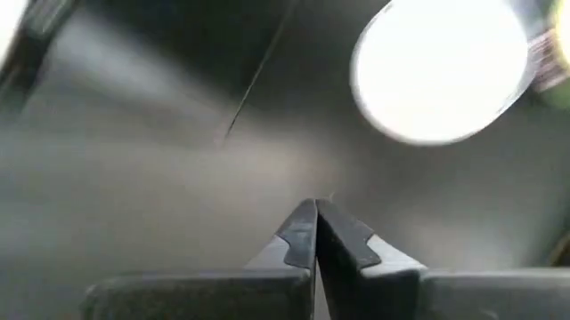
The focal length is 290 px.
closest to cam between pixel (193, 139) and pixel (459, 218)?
pixel (459, 218)
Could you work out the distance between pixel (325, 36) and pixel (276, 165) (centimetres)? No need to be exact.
10
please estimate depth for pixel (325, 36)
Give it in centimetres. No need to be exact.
21
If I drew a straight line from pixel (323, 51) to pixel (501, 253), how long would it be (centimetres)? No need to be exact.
18
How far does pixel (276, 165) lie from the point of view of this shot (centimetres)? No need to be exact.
21
